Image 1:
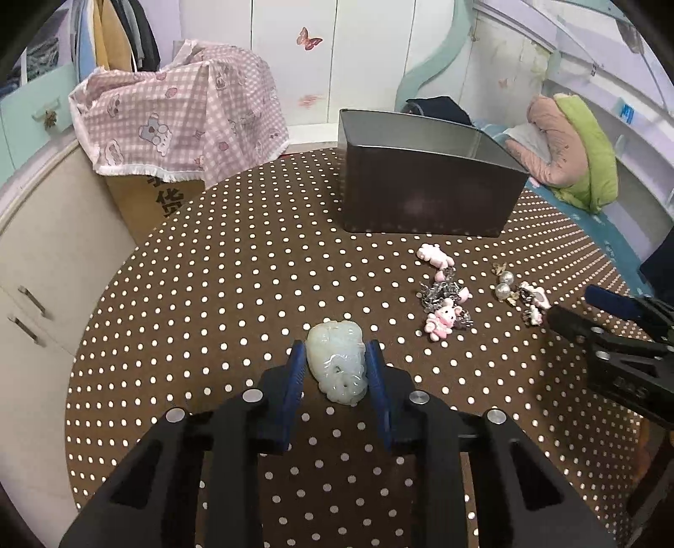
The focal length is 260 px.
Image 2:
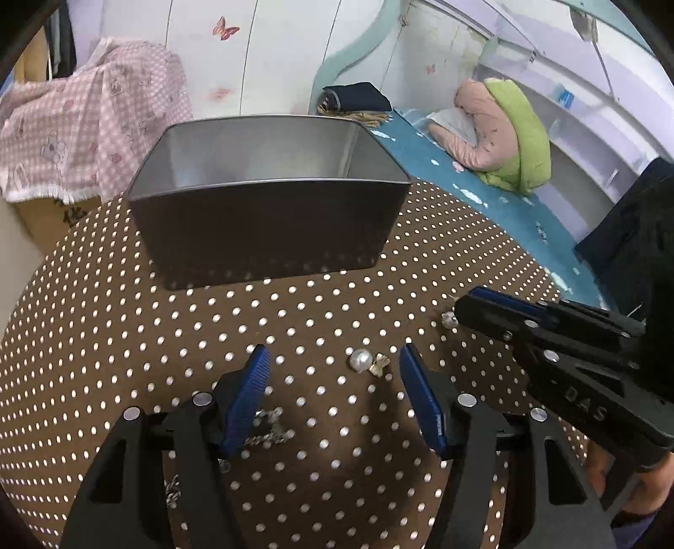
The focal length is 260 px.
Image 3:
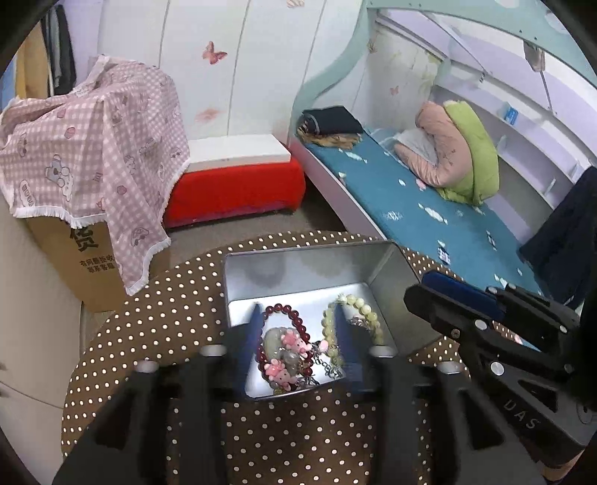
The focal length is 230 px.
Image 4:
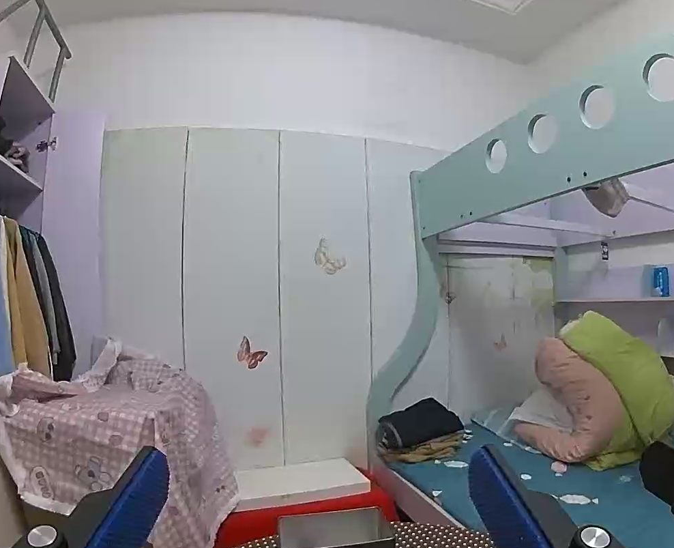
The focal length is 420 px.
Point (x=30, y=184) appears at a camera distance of 131.3 centimetres.
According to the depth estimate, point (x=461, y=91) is 221.0 centimetres from the camera.
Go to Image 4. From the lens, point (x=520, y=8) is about 184.9 centimetres away.
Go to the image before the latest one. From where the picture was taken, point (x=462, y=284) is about 11.5 centimetres away.
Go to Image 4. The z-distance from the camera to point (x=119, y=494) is 8.2 centimetres.
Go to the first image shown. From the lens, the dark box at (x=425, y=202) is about 17.0 centimetres away.
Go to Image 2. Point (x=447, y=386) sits 8.4 centimetres from the camera.
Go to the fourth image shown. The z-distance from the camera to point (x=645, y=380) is 127.3 centimetres.
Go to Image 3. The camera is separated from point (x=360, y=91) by 123.5 centimetres.
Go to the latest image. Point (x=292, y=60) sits 192.3 centimetres from the camera.
